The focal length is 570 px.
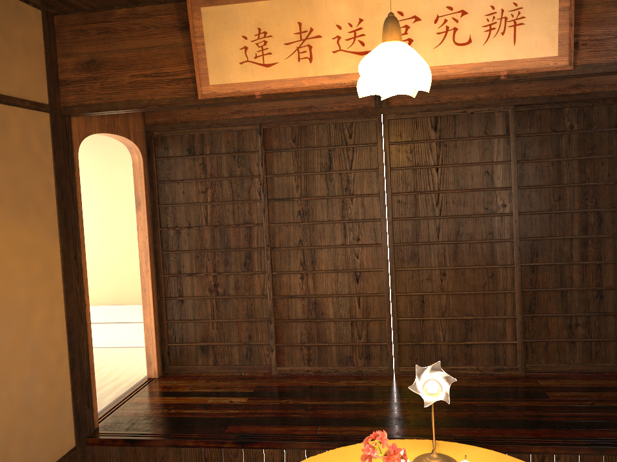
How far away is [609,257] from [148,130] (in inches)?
144

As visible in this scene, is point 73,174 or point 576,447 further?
point 73,174

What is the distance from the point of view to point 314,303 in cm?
452

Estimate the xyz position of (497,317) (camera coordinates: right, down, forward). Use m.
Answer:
(1.41, 0.65, 4.28)

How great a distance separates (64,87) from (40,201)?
0.72 metres

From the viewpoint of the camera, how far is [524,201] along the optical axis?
4.24 m

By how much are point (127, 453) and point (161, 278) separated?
1525mm

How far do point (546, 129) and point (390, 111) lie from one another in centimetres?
115

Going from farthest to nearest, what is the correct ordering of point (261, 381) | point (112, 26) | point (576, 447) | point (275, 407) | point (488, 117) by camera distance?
point (261, 381) → point (488, 117) → point (275, 407) → point (112, 26) → point (576, 447)

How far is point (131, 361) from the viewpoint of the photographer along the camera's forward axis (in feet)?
17.1

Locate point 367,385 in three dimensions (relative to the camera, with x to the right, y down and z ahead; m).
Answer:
(0.44, 1.14, 4.25)

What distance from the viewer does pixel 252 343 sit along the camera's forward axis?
4.65m

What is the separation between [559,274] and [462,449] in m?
2.09

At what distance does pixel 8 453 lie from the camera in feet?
9.59

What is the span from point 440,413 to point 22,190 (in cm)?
281

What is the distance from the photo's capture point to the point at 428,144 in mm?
4264

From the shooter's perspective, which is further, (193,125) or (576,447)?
(193,125)

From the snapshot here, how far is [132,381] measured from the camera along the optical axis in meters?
4.65

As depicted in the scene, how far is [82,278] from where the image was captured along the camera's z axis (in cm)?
362

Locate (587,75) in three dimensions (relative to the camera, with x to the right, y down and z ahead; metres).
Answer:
(1.49, -0.83, 3.02)

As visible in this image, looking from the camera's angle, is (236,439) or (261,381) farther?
(261,381)

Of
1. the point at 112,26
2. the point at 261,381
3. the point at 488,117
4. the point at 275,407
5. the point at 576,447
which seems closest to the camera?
the point at 576,447

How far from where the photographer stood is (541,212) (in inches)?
166
